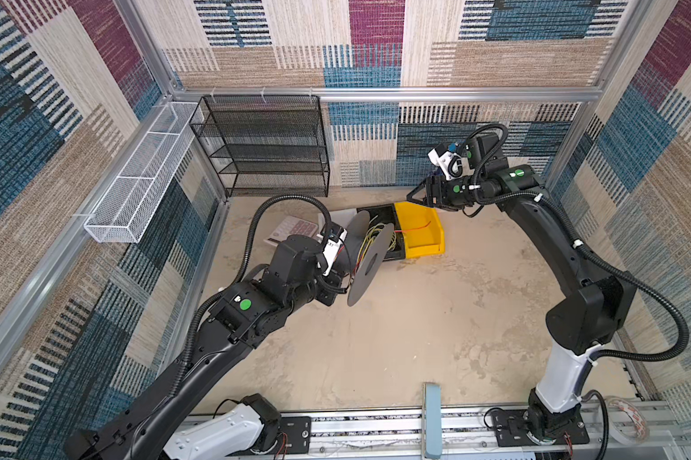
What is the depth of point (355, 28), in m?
0.85
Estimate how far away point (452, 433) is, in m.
0.76
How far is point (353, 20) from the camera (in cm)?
83.3
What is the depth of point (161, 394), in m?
0.40
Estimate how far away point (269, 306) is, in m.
0.46
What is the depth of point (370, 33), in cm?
86.2
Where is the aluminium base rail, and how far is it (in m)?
(354, 436), 0.756 m
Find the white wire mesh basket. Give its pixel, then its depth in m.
(124, 213), 0.715 m
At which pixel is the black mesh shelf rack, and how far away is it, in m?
(263, 141), 1.122 m
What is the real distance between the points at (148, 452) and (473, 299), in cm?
78.5
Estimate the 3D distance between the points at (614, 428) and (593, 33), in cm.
94.6
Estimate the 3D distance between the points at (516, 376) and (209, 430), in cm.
67.5
